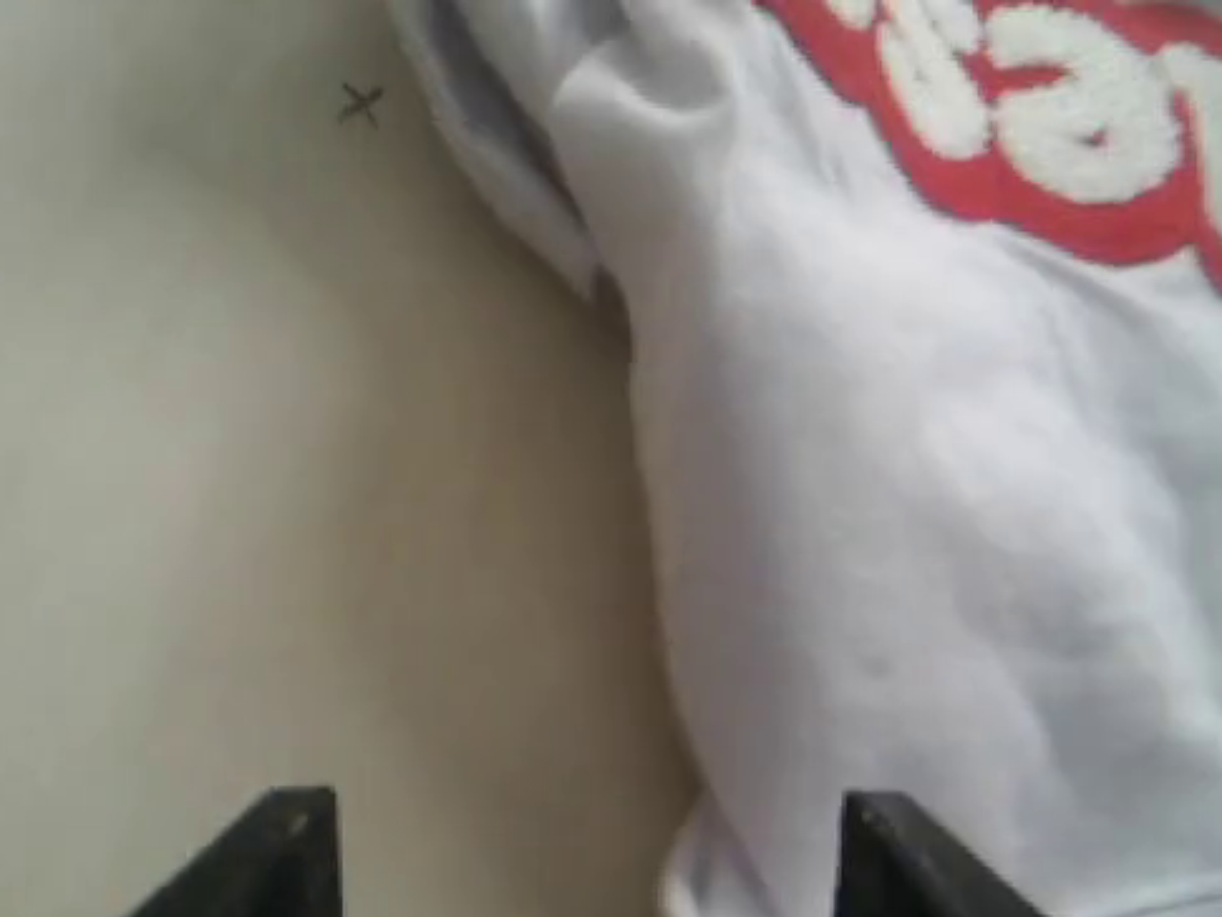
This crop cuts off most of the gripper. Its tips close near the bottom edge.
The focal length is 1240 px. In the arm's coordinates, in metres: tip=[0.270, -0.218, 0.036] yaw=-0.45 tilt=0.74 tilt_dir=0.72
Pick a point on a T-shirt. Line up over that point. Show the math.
T-shirt: at (1006, 290)
Spot straight below the gripper: (456, 899)
Offset right in the picture ≈ 0.075 m
Offset up in the picture ≈ 0.091 m
Picture right, in the arm's axes = (cos(yaw), sin(yaw)) = (cos(-0.45), sin(-0.45)) = (0.900, -0.435)
Picture up, in the arm's axes = (-sin(yaw), cos(yaw)) = (0.435, 0.900)
Move = offset right × picture right + offset up × picture up = 0.075 × (0.900, -0.435) + 0.091 × (0.435, 0.900) = (0.107, 0.049) m
Goal = tip + move = (0.270, -0.218) + (0.107, 0.049) = (0.377, -0.169) m
Length of the move = √(0.107² + 0.049²) = 0.118 m
Already lined up (within 0.02 m)? 0.118 ≥ 0.02, so no
